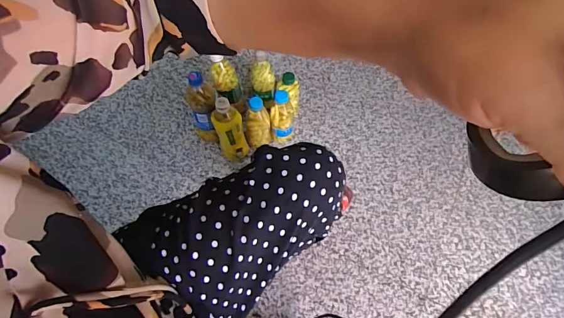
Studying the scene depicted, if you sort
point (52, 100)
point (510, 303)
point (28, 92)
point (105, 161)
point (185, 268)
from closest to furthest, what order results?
point (28, 92) < point (52, 100) < point (185, 268) < point (510, 303) < point (105, 161)

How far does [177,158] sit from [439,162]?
2.305 feet

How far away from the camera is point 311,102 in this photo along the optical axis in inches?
41.50

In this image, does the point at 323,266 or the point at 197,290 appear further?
the point at 323,266

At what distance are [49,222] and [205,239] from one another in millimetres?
244

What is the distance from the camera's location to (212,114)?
83.5 centimetres

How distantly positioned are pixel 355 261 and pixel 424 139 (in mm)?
399

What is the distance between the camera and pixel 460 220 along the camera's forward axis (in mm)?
885

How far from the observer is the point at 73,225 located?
205 millimetres

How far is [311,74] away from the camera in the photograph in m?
1.099

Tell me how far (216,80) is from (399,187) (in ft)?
1.760

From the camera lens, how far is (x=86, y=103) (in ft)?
0.833

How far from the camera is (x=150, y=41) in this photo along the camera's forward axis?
24.7 centimetres

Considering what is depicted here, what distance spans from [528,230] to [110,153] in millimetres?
1084

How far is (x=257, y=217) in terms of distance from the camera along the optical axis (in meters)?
0.428

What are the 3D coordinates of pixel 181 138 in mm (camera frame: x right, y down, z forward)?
(-279, -57, 999)

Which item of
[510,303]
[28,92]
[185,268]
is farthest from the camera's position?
[510,303]

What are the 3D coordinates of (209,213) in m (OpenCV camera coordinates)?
(-0.088, 0.067, 0.438)

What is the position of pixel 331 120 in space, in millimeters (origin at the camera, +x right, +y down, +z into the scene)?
(141, -110, 1028)

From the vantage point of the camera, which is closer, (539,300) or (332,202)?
(332,202)

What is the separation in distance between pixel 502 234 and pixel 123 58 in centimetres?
93.7

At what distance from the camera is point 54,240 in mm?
203

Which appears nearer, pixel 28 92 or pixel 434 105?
pixel 28 92
